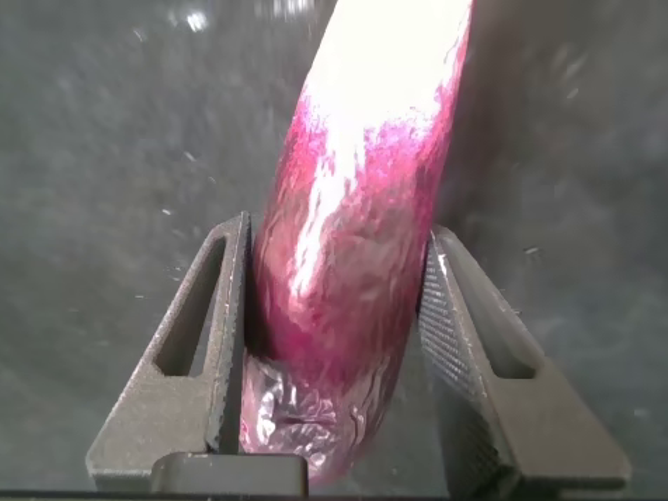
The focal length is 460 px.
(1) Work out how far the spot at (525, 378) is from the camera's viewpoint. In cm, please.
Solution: 8.5 cm
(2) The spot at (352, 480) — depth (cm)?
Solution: 20.8 cm
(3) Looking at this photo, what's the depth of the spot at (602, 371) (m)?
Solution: 0.179 m
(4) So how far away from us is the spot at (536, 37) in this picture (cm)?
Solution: 16.7 cm
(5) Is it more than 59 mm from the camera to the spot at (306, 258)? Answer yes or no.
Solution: yes
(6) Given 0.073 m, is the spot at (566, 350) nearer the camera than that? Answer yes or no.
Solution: no
